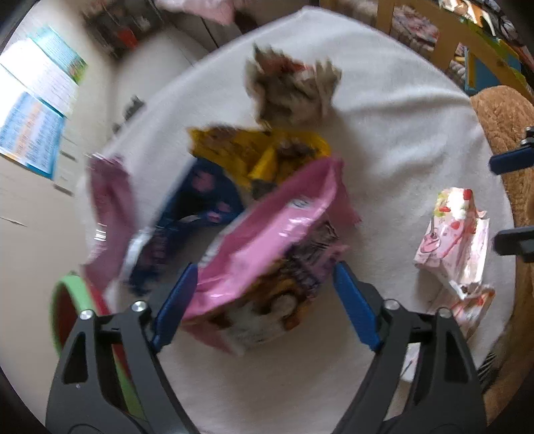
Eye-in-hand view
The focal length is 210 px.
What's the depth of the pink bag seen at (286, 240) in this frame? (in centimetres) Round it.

10 centimetres.

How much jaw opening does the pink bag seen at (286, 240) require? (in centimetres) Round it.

6 centimetres.

